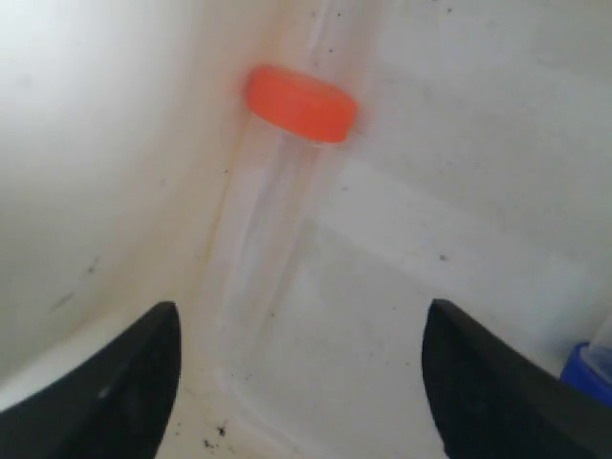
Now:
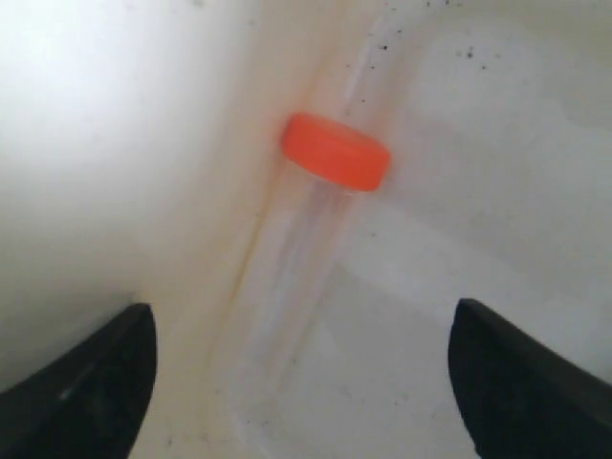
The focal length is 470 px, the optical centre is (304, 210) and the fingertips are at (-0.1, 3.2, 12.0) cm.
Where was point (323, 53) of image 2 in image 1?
[285, 0]
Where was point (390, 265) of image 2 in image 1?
[361, 219]
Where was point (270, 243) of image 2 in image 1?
[241, 199]
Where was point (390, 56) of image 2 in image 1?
[358, 4]
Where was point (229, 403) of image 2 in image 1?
[212, 358]
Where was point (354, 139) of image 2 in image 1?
[321, 90]
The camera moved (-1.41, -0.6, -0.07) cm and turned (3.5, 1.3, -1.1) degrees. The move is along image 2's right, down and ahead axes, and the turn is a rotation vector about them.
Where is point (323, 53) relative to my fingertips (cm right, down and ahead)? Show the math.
Match in image 1: (285, 0)
Lens distortion: small
With the camera's turn undone = (285, 0) rotated by (-3.5, -1.3, 1.1) degrees = (279, 33)
Disparity in x = 279 - 323 = -44 px
Pixels from centre = 279 - 304 = -25 px
Depth = (focal length · move right - pixels from centre · move ahead) / disparity = (470 · (-1.41) - (-25) · (-0.07)) / (-44) = (-662.7 - 1.75) / (-44) = -664.45 / (-44) = 15.1 cm
Right of the camera = (x - centre x) · depth / focal length = (323 - 304) · 15.1 / 470 = 0.6 cm
Down from the camera = (y - centre y) · depth / focal length = (53 - 210) · 15.1 / 470 = -5.0 cm
From the fingertips = (right, down, depth) - fingertips = (0.6, -5.0, 15.1) - (-0.1, 3.2, 12.0) = (0.7, -8.2, 3.1) cm
If I closed now, would that point be between the fingertips? no
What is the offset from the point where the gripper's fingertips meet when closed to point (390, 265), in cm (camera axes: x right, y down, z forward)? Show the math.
Match in image 1: (361, 219)
Lens distortion: small
With the camera's turn undone = (361, 219) rotated by (-3.5, -1.3, 1.1) degrees = (350, 249)
Disparity in x = 350 - 390 = -40 px
Pixels from centre = 350 - 304 = 46 px
Depth = (focal length · move right - pixels from centre · move ahead) / disparity = (470 · (-1.41) - 46 · (-0.07)) / (-40) = (-662.7 - (-3.22)) / (-40) = -659.48 / (-40) = 16.5 cm
Right of the camera = (x - centre x) · depth / focal length = (390 - 304) · 16.5 / 470 = 3.0 cm
Down from the camera = (y - centre y) · depth / focal length = (265 - 210) · 16.5 / 470 = 1.9 cm
From the fingertips = (right, down, depth) - fingertips = (3.0, 1.9, 16.5) - (-0.1, 3.2, 12.0) = (3.1, -1.3, 4.5) cm
If I closed now, would that point be between the fingertips? no
